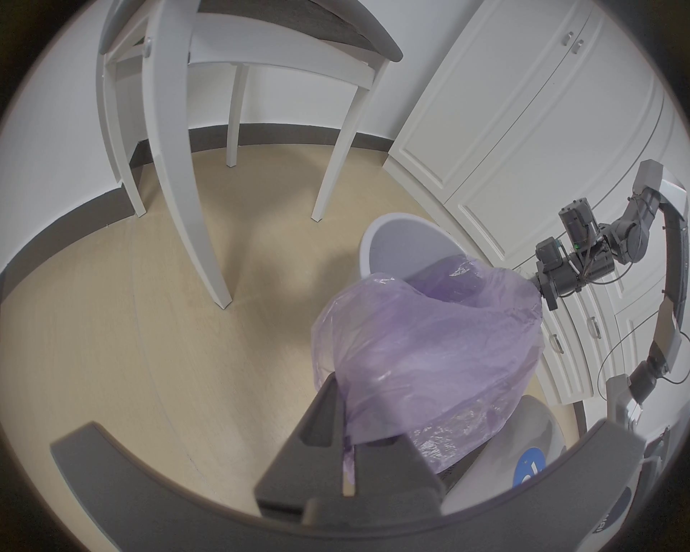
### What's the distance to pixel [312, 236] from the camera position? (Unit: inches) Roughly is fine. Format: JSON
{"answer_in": 19}

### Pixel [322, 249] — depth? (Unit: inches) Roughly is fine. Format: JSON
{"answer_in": 19}

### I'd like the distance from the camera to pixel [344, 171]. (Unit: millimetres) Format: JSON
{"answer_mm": 740}

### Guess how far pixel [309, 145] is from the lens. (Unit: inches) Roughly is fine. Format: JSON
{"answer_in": 31}

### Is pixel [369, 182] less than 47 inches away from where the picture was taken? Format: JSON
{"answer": true}

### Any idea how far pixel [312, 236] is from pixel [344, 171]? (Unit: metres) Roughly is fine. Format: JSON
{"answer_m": 0.43}

